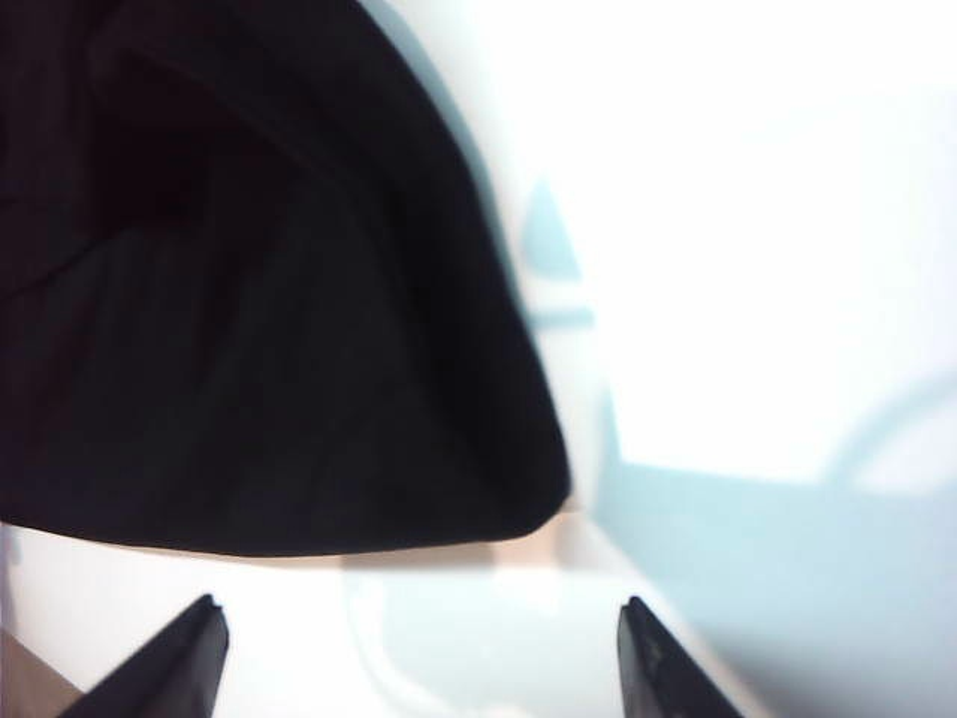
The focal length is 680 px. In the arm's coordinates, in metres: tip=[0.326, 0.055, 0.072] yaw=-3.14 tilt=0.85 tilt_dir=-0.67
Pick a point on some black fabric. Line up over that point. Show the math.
Black fabric: pixel (266, 355)
Going straight down, the gripper lands at: (602, 543)
Offset right in the image ≈ -0.102 m
Offset up in the image ≈ 0.031 m
Image right, in the arm's axes = (cos(yaw), sin(yaw)) = (cos(-3.14), sin(-3.14)) = (-1.000, -0.002)
Image up, in the arm's axes = (-sin(yaw), cos(yaw)) = (0.002, -1.000)
Move = offset right · image right + offset up · image up = -0.102 · (-1.000, -0.002) + 0.031 · (0.002, -1.000) = (0.102, -0.031) m
Target = tip + move = (0.326, 0.055) + (0.102, -0.031) = (0.428, 0.024) m
Length of the move = √(0.102² + (-0.031)²) = 0.107 m
Lined up before moving (within 0.02 m)? 0.107 ≥ 0.02, so no
